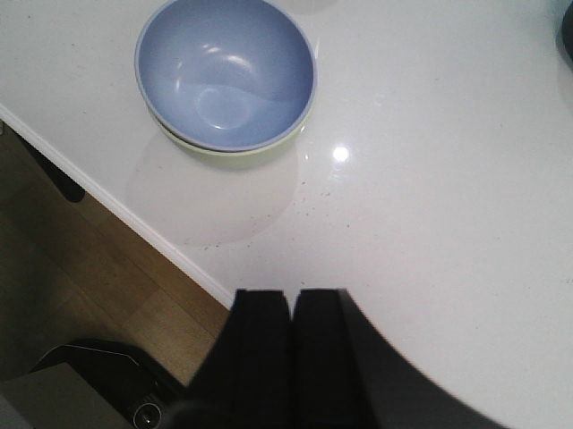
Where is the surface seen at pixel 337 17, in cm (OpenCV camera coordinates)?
(5.7, -19.6, 46.5)

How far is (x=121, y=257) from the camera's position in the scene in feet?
3.961

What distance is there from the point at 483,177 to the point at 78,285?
109.1cm

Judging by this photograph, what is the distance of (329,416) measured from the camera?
0.244 ft

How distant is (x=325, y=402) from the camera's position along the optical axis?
0.077 metres

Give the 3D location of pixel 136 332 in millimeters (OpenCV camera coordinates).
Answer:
(-374, 328, 1129)

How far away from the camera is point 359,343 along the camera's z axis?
8.8 cm

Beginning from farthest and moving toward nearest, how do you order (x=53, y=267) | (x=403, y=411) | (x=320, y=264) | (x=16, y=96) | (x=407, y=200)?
(x=53, y=267), (x=16, y=96), (x=407, y=200), (x=320, y=264), (x=403, y=411)

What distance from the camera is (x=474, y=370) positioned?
0.317 m

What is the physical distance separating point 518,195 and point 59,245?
1.176m

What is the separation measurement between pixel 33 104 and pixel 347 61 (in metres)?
0.296

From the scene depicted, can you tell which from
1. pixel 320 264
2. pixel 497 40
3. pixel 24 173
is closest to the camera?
pixel 320 264

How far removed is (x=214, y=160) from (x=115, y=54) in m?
0.179

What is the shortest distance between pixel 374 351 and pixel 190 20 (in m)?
0.332

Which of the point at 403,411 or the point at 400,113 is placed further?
the point at 400,113

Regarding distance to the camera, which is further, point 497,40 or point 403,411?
point 497,40

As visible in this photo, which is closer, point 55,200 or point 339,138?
point 339,138

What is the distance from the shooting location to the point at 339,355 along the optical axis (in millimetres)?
89

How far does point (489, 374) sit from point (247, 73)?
1.001 feet

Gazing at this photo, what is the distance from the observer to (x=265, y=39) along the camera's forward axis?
0.373 meters

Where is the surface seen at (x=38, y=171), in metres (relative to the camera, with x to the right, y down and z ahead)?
(-0.721, -0.097, 1.311)

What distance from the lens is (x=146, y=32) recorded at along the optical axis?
1.069 ft

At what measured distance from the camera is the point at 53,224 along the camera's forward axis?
4.076 ft
